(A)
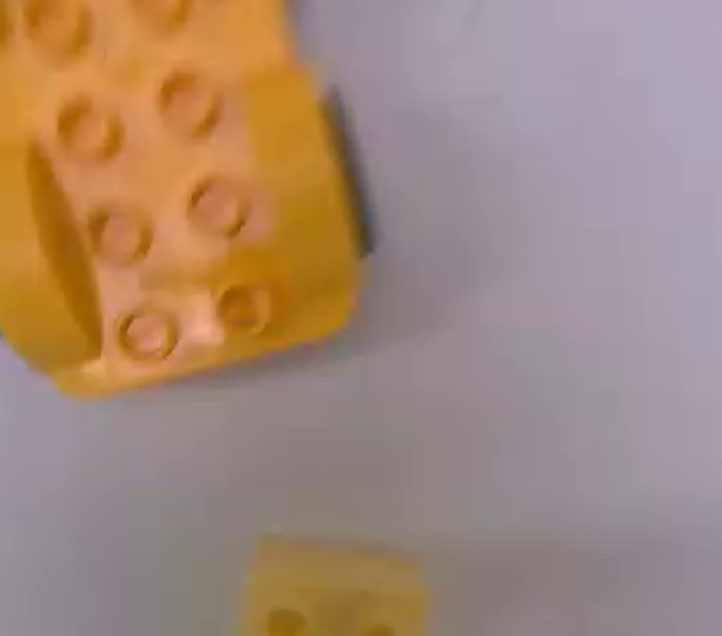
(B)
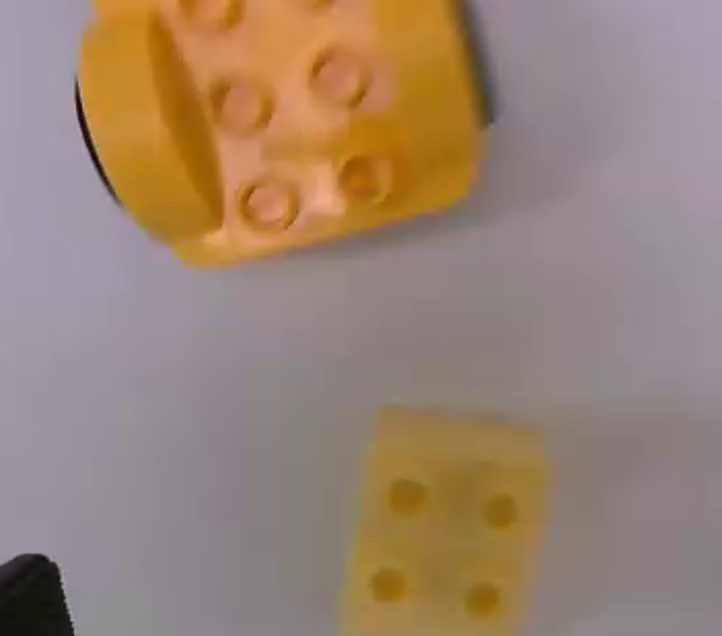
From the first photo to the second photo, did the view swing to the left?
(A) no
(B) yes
(B)
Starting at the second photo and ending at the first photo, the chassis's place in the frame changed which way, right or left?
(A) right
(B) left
(B)
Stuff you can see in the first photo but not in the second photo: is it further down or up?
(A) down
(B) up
(B)
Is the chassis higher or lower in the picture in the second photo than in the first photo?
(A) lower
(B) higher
(B)
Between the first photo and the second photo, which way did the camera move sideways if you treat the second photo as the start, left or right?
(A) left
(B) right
(B)
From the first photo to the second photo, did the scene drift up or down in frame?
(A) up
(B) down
(A)
